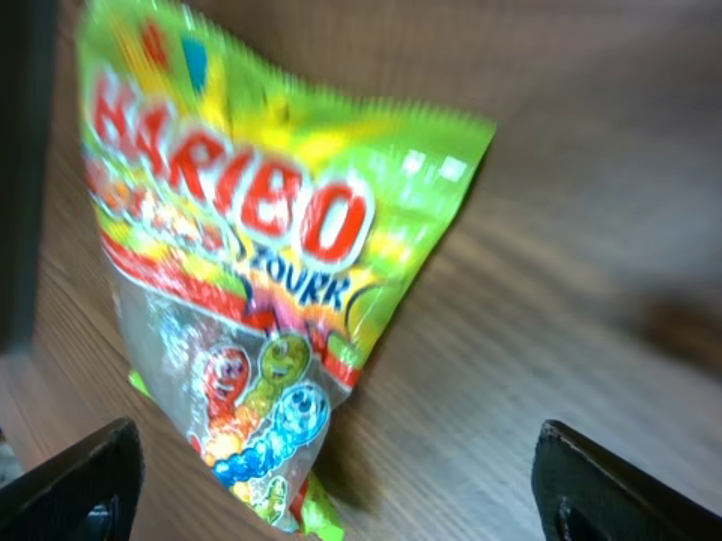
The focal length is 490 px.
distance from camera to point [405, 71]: 14cm
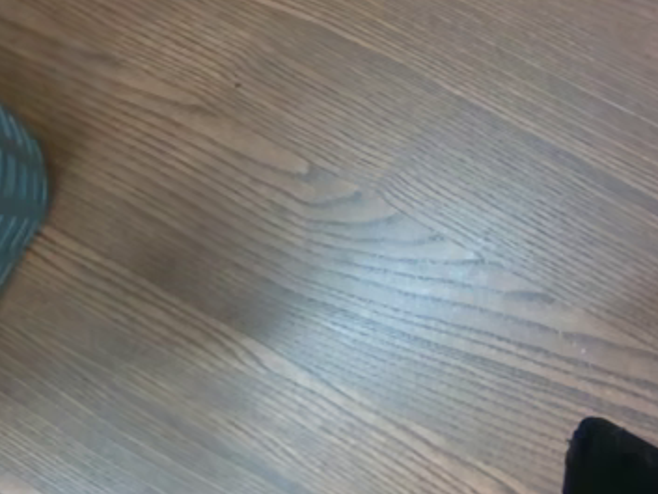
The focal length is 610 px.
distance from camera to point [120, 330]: 39cm
